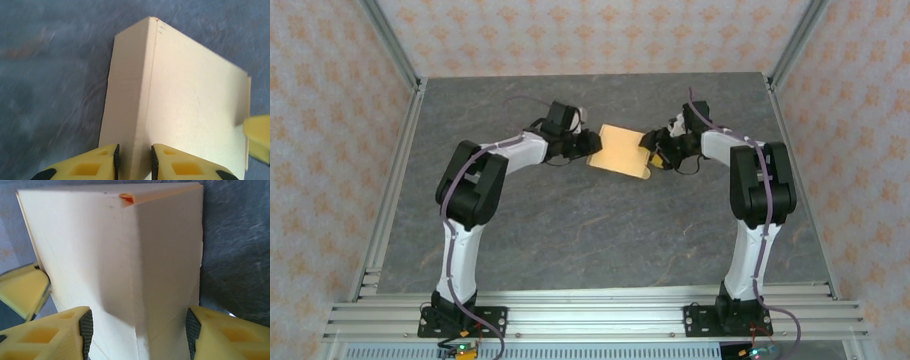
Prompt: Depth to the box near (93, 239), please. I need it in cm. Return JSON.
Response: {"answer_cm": 7.9}

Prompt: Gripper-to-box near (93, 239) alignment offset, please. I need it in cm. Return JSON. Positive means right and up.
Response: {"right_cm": -1.9, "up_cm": 3.9}

